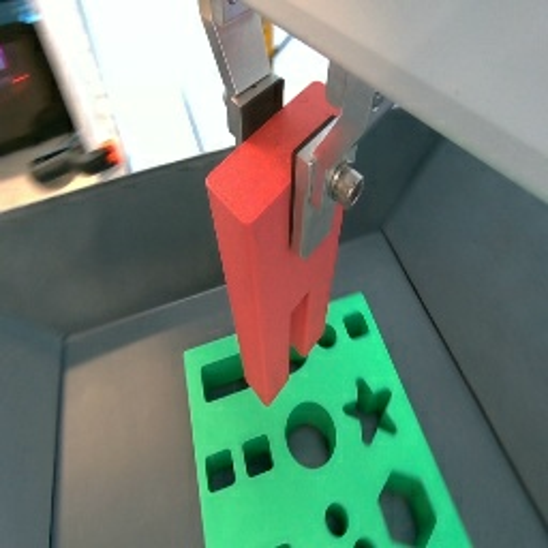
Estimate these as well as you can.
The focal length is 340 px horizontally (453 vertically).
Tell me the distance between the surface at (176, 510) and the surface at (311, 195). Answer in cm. About 33.5 cm.
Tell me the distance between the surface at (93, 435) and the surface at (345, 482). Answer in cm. About 29.4 cm.
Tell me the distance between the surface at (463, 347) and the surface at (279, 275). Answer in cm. About 37.4 cm.
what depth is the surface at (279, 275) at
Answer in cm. About 15.7 cm.
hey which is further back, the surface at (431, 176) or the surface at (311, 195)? The surface at (431, 176).
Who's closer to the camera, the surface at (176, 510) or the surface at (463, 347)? The surface at (176, 510).
